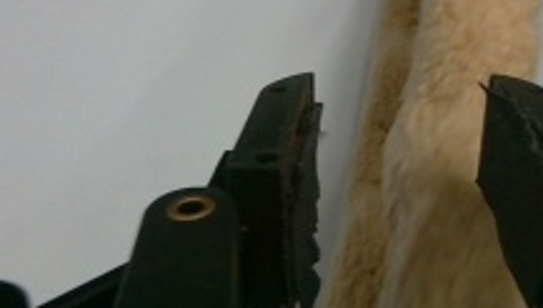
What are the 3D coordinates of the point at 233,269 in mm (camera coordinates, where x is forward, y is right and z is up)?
(64, -4, -13)

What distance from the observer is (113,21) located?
1.117ft

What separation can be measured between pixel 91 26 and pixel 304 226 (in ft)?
0.95

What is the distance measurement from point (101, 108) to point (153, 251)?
0.815 ft

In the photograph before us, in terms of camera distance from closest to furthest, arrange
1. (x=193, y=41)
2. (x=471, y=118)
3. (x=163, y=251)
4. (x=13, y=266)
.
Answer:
(x=163, y=251) → (x=471, y=118) → (x=13, y=266) → (x=193, y=41)

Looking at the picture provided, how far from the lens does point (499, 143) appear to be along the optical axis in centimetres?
9.2

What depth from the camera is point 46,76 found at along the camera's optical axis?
321 millimetres

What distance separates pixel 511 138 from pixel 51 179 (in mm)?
242

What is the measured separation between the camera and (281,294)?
0.268 feet

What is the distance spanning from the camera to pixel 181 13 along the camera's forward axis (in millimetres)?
336

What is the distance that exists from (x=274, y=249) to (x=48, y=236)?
0.687ft

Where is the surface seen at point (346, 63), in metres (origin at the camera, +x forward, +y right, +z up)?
(0.294, 0.042, 0.050)

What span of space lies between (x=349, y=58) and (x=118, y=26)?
0.14m

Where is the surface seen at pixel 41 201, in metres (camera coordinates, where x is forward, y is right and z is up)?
(0.275, -0.106, -0.021)

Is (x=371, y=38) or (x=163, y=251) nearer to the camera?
(x=163, y=251)

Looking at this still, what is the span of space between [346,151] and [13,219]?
156 millimetres

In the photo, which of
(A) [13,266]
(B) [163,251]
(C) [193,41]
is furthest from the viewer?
(C) [193,41]

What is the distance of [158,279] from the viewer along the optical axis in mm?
63

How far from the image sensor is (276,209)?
0.255 ft

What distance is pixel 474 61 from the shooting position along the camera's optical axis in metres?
0.16

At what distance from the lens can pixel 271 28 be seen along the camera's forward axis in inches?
12.53

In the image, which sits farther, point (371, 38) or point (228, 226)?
point (371, 38)

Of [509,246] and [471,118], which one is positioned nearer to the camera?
[509,246]
